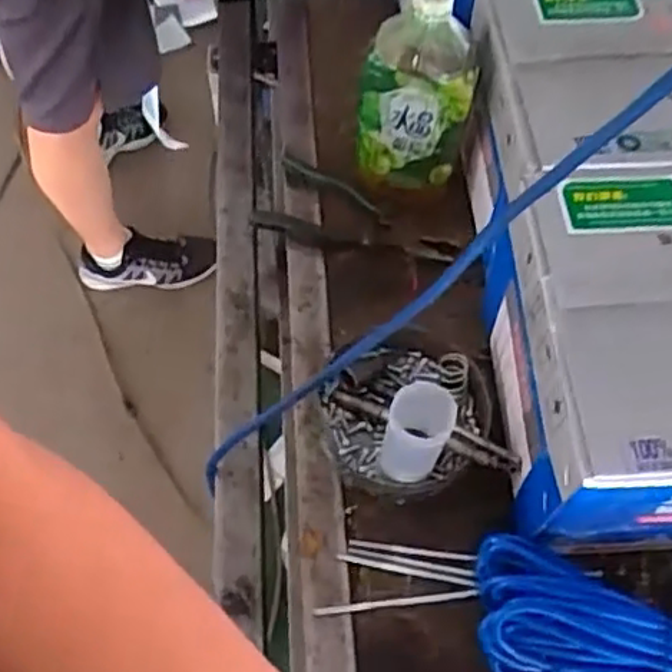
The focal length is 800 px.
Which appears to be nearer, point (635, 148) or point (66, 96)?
point (635, 148)

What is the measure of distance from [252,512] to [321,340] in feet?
0.517

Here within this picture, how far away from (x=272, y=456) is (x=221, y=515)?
88.4 centimetres

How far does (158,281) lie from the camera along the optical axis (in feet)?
5.510

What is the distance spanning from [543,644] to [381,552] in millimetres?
134

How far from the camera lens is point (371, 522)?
0.634 meters

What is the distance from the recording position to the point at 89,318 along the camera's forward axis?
1723mm

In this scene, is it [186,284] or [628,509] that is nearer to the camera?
[628,509]

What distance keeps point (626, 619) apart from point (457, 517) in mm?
138

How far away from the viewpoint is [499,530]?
59.2 cm

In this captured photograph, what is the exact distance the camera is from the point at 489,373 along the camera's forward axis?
699 millimetres

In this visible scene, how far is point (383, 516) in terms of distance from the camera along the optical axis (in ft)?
2.086

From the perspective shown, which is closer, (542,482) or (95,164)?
(542,482)

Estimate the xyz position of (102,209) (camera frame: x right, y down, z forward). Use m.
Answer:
(-0.445, -0.240, 1.532)

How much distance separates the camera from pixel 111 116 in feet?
5.982

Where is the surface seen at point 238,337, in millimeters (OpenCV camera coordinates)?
(-89, 1, 732)

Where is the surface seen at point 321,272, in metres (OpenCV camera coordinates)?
(-0.014, -0.060, 0.766)

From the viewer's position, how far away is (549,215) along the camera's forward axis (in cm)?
56.2

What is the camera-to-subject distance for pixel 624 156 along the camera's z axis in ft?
1.940

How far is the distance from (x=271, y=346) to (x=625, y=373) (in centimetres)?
117.2

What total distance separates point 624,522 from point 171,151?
1.469 m

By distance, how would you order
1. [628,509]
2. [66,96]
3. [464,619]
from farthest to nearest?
[66,96] > [464,619] > [628,509]

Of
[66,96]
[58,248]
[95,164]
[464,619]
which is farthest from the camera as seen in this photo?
[58,248]
